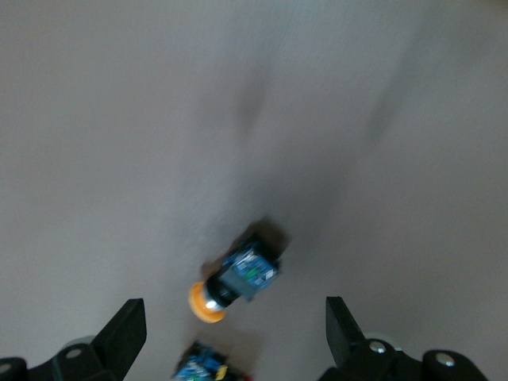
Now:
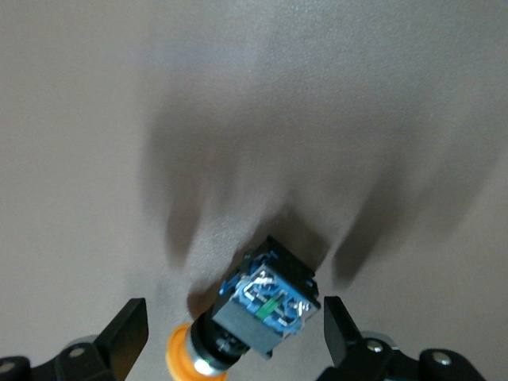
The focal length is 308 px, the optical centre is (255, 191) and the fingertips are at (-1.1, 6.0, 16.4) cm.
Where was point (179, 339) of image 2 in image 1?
[197, 289]
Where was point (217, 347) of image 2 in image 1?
[221, 294]
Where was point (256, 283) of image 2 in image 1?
[246, 259]
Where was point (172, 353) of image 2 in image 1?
[192, 297]
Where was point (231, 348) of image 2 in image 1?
[229, 295]
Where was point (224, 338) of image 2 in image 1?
[225, 289]
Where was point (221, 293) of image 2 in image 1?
[223, 264]
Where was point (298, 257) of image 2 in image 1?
[272, 244]
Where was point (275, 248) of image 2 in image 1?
[258, 239]
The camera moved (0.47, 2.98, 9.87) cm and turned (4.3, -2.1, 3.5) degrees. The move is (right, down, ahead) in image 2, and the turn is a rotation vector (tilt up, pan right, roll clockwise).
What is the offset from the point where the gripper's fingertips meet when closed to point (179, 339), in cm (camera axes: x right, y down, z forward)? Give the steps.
In image 1: (197, 289)
Lens distortion: small
With the camera's turn undone = (197, 289) rotated by (-4.3, 2.1, -3.5) degrees = (214, 318)
Parallax in x = 214 - 179 = 35 px
Pixels from centre = 214 - 255 = -41 px
Depth = (focal length × move right - pixels from centre × move ahead) / parallax = (308 × 0.47 - (-41) × 9.87) / 35 = (144.76 - (-404.67)) / 35 = 549.43 / 35 = 15.7 cm
Right of the camera = (x - centre x) × depth / focal length = (179 - 255) × 15.7 / 308 = -3.9 cm
Down from the camera = (y - centre y) × depth / focal length = (339 - 191) × 15.7 / 308 = 7.5 cm
Offset = (right, down, depth) - fingertips = (-3.9, 7.5, 15.7) - (-1.1, 6.0, 16.4) = (-2.8, 1.5, -0.7) cm
Between the fingers? maybe
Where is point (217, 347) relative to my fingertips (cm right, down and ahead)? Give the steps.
In image 1: (221, 294)
Lens distortion: small
With the camera's turn undone = (221, 294) rotated by (-4.3, 2.1, -3.5) degrees = (239, 322)
Parallax in y = 322 - 347 = -25 px
Pixels from centre = 322 - 191 = 131 px
Depth = (focal length × move down - pixels from centre × move ahead) / parallax = (308 × 2.98 - 131 × 9.87) / (-25) = (917.84 - 1292.97) / (-25) = -375.13 / (-25) = 15.0 cm
Right of the camera = (x - centre x) × depth / focal length = (217 - 255) × 15.0 / 308 = -1.9 cm
Down from the camera = (y - centre y) × depth / focal length = (347 - 191) × 15.0 / 308 = 7.6 cm
Offset = (right, down, depth) - fingertips = (-1.9, 7.6, 15.0) - (-1.1, 6.0, 16.4) = (-0.8, 1.6, -1.4) cm
Between the fingers? maybe
